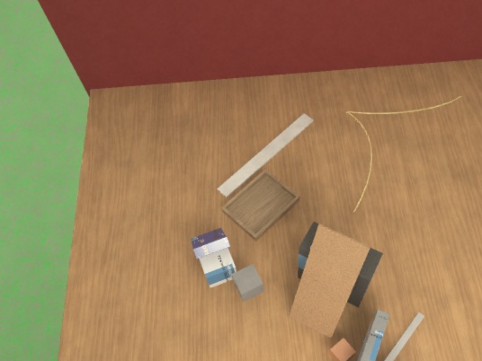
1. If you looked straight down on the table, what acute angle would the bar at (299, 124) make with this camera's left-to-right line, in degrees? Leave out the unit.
45
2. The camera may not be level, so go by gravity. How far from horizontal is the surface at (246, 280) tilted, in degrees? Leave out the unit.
0
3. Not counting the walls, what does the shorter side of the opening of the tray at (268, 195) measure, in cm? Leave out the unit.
7.8
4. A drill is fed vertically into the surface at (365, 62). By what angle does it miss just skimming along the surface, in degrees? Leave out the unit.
0
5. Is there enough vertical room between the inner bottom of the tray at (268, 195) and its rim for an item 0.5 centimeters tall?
yes
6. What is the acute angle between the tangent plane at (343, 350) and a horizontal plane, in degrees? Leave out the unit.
0
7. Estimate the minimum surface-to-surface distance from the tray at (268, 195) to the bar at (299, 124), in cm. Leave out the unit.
1.5
